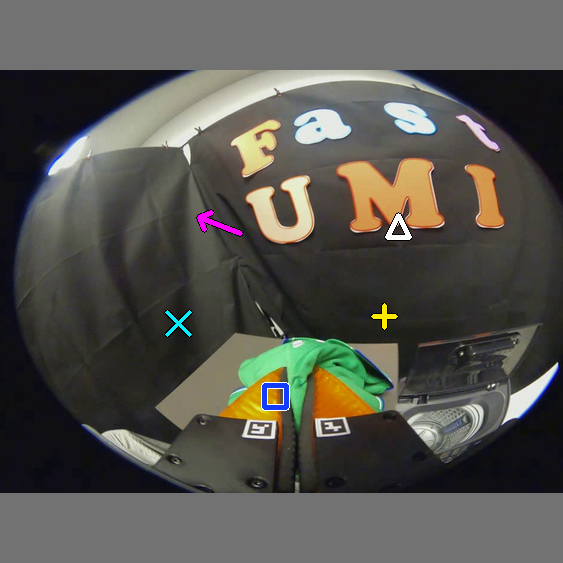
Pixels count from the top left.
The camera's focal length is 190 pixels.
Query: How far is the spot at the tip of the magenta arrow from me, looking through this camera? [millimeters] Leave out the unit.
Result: 803
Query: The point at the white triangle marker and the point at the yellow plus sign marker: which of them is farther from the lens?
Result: point at the yellow plus sign marker
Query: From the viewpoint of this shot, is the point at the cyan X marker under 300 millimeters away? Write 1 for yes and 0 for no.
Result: 0
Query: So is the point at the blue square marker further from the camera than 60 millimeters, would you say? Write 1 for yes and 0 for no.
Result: 1
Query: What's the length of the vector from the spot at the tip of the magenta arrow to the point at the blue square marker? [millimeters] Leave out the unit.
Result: 914
